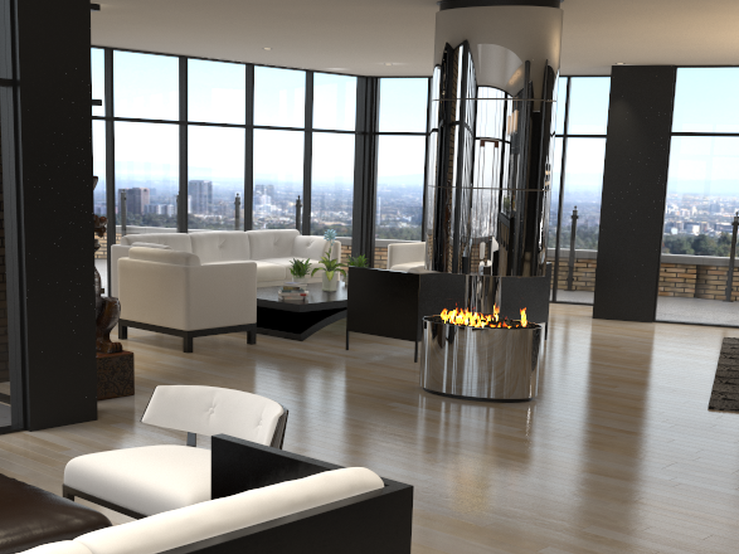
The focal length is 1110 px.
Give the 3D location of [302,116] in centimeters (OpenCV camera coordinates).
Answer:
(-82, -194, 1381)

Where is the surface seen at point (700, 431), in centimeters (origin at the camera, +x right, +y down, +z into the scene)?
(213, 100, 719)

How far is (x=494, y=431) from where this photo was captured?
6991mm

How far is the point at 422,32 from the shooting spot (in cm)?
974

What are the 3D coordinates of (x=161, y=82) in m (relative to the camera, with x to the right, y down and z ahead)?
(-2.24, -2.08, 12.16)

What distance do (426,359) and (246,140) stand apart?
19.0ft

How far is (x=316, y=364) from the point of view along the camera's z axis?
30.1 feet

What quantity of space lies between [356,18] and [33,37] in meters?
3.16

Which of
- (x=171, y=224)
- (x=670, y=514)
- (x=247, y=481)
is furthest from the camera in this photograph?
(x=171, y=224)

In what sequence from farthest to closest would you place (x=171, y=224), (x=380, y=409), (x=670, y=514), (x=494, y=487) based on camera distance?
(x=171, y=224)
(x=380, y=409)
(x=494, y=487)
(x=670, y=514)

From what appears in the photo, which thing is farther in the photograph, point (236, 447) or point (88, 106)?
point (88, 106)

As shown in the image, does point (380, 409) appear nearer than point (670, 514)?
No

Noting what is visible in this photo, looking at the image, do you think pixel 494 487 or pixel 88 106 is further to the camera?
pixel 88 106

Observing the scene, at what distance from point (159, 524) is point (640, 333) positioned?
31.8ft

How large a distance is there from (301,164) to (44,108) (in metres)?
7.46

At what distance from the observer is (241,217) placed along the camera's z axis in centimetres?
1318

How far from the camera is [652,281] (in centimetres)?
1239

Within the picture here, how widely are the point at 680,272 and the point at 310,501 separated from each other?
403 inches

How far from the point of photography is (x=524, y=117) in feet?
25.1

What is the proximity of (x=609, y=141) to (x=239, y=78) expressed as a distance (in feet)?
13.8

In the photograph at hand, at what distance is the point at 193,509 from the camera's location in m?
2.61

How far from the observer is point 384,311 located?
9611 mm

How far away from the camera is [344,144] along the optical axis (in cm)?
1442
